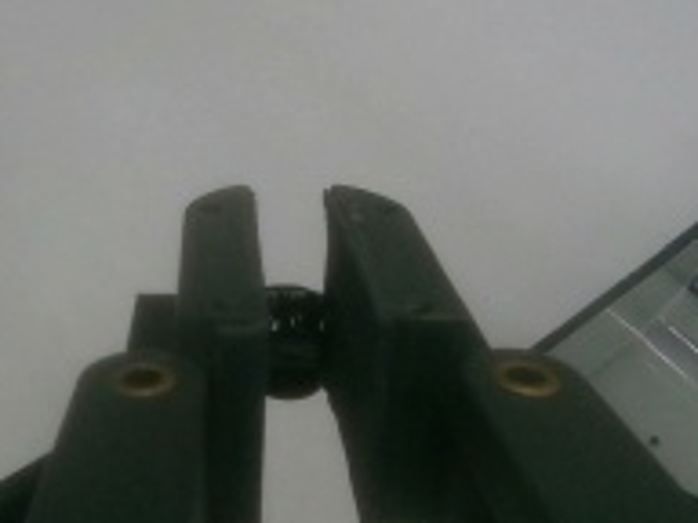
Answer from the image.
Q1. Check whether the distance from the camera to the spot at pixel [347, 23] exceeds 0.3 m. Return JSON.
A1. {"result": false}

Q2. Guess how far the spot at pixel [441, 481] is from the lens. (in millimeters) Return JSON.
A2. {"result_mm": 81}

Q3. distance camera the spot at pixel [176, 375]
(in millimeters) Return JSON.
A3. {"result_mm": 71}

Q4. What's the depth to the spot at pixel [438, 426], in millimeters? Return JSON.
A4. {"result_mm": 80}

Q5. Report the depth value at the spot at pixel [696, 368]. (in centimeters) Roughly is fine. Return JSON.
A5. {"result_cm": 18}

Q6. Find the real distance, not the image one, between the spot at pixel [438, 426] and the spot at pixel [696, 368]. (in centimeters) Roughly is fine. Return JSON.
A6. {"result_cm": 12}

